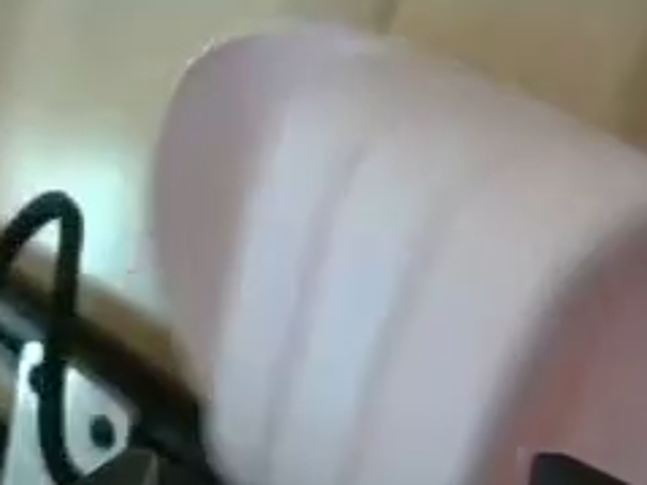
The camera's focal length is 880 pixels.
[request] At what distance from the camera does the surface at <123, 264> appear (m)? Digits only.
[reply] 0.258
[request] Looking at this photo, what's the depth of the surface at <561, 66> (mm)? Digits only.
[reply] 186
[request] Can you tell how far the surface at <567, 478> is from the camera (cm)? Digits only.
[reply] 9.5
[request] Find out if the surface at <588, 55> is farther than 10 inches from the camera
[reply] nope
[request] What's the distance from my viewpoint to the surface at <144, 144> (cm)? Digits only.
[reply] 25.1
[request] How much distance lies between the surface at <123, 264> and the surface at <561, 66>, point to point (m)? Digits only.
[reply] 0.136
